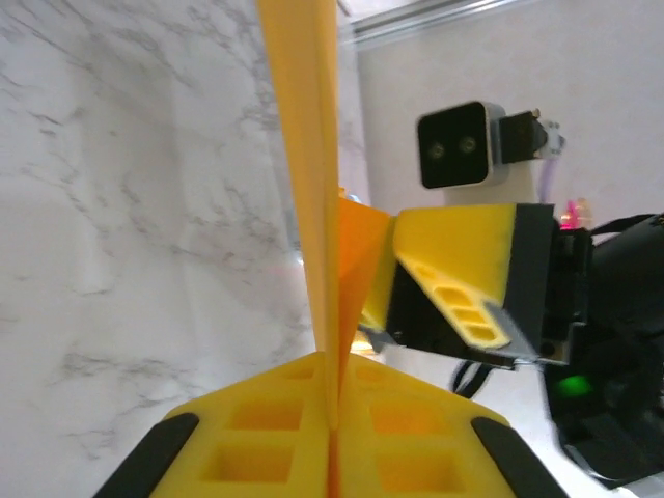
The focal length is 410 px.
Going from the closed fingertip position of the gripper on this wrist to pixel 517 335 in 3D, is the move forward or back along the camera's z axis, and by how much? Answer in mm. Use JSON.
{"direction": "forward", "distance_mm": 37}

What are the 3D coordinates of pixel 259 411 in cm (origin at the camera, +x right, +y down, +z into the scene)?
(-1.2, 2.9, 7.1)

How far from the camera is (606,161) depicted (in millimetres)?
619

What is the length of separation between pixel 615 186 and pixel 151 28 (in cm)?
65.7

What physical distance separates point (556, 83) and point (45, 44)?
689 mm

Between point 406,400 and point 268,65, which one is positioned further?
point 268,65

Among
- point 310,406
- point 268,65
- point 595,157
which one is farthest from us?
point 595,157

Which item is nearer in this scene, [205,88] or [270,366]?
[205,88]

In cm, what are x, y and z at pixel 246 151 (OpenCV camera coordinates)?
(-7.7, -8.7, 36.9)

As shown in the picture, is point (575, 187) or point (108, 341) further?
point (575, 187)

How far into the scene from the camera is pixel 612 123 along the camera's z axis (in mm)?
614

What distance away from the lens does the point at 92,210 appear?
0.223m

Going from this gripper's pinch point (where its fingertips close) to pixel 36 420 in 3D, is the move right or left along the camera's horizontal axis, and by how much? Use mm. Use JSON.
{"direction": "left", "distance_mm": 138}

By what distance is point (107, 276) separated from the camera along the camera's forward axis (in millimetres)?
228

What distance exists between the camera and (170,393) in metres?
0.263

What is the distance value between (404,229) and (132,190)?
19.2cm

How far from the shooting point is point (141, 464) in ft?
0.171

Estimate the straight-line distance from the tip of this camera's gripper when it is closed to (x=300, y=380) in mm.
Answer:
20

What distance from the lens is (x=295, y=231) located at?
17.03 inches

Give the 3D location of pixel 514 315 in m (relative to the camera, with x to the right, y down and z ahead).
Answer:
(0.058, 0.022, 0.127)

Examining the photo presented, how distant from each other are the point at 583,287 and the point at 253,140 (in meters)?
0.304

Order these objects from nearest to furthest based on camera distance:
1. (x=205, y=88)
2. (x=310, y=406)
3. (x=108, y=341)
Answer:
(x=310, y=406), (x=108, y=341), (x=205, y=88)

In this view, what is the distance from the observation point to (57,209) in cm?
20.4

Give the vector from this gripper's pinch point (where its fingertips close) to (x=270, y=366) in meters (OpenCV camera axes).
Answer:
(-0.057, 0.080, 0.279)

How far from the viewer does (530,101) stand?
66.0 centimetres

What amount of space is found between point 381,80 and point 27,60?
2.144ft

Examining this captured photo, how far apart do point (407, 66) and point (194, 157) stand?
56.6 centimetres
